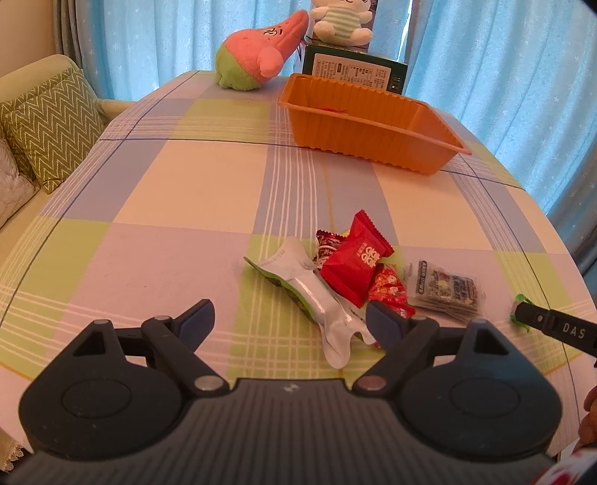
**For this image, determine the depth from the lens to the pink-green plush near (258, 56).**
464 mm

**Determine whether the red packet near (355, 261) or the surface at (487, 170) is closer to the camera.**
The red packet near (355, 261)

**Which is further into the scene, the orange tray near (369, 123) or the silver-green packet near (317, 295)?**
The orange tray

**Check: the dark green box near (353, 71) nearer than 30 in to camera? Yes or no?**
Yes

